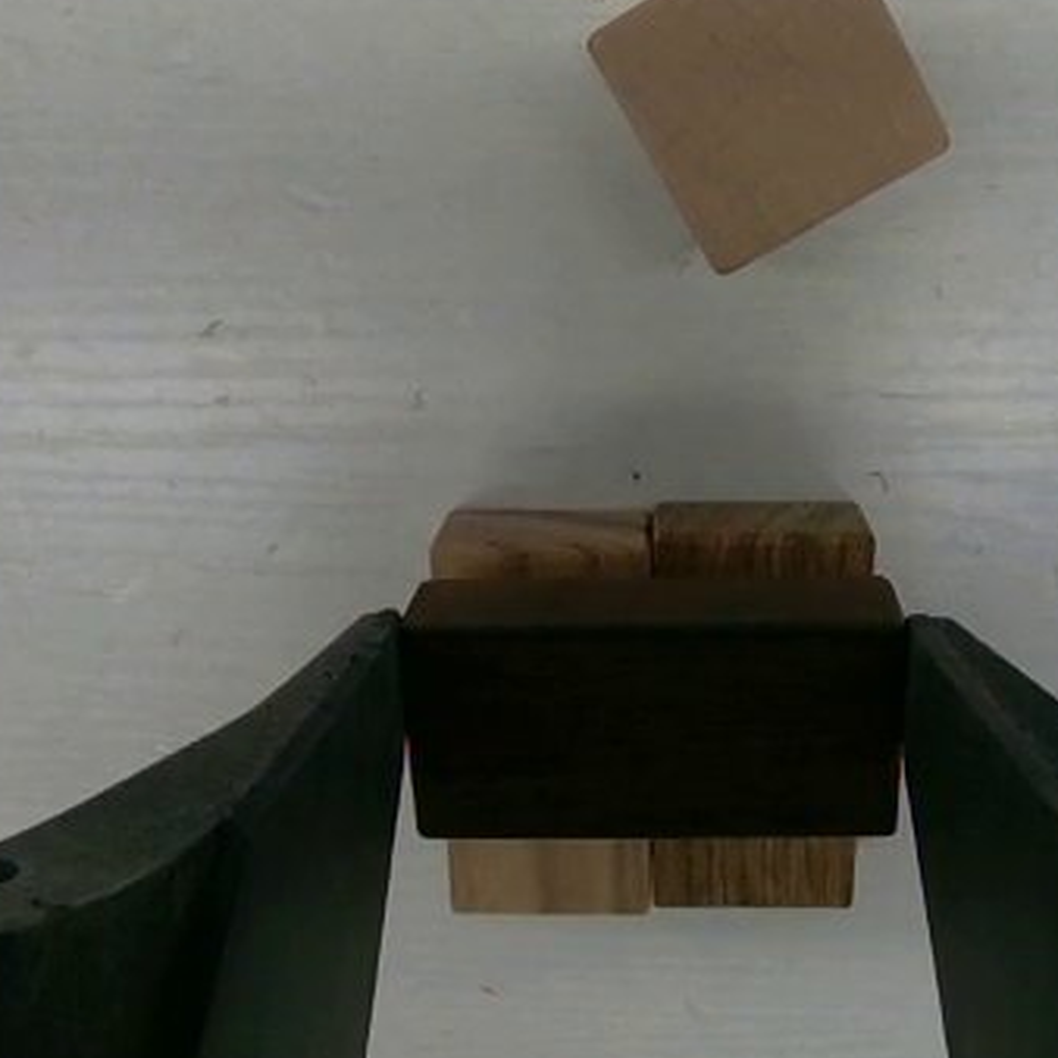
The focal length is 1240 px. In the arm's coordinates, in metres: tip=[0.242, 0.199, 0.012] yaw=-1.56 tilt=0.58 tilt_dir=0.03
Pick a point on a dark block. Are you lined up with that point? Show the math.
Dark block: pixel (693, 705)
Where the gripper would land: (667, 621)
Error right in the image ≈ 0.003 m
Error up in the image ≈ -0.007 m
Image right, in the arm's axes = (cos(yaw), sin(yaw)) = (cos(-1.56), sin(-1.56)) = (0.011, -1.000)
Image up, in the arm's axes = (-sin(yaw), cos(yaw)) = (1.000, 0.011)
Move = error right * image right + error up * image up = 0.003 * (0.011, -1.000) + (-0.007) * (1.000, 0.011) = (-0.007, -0.003) m
Target = tip + move = (0.242, 0.199) + (-0.007, -0.003) = (0.235, 0.196) m
Distance to move = sqrt((-0.007)^2 + (-0.003)^2) = 0.008 m
Lined up (within 0.02 m)? 0.008 < 0.02, so yes
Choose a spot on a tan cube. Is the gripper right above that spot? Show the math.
Tan cube: pixel (768, 86)
Where the gripper would land: (667, 621)
Error right in the image ≈ 0.012 m
Error up in the image ≈ 0.062 m
Image right, in the arm's axes = (cos(yaw), sin(yaw)) = (cos(-1.56), sin(-1.56)) = (0.011, -1.000)
Image up, in the arm's axes = (-sin(yaw), cos(yaw)) = (1.000, 0.011)
Move = error right * image right + error up * image up = 0.012 * (0.011, -1.000) + 0.062 * (1.000, 0.011) = (0.062, -0.011) m
Target = tip + move = (0.242, 0.199) + (0.062, -0.011) = (0.304, 0.188) m
Distance to move = sqrt(0.062^2 + (-0.011)^2) = 0.063 m
Lined up (within 0.02 m)? 0.063 >= 0.02, so no
